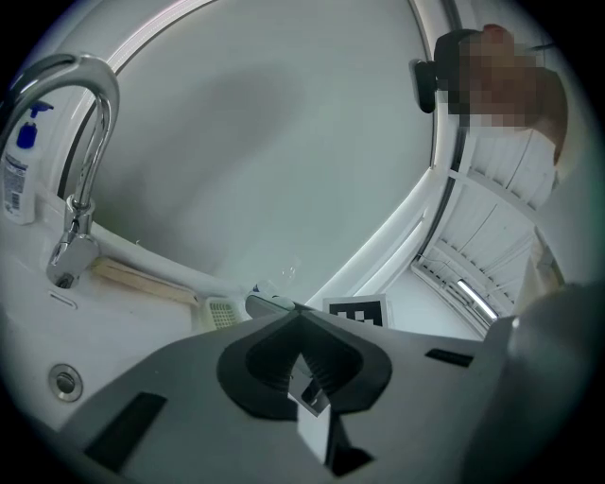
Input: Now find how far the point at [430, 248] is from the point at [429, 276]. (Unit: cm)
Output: 103 cm or so.
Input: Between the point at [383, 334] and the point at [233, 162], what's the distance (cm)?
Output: 46 cm or so.
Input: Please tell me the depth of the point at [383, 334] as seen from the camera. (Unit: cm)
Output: 7 cm, roughly.
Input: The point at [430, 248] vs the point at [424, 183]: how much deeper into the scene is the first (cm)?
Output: 110 cm behind.
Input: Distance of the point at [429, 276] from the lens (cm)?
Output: It's about 263 cm away.
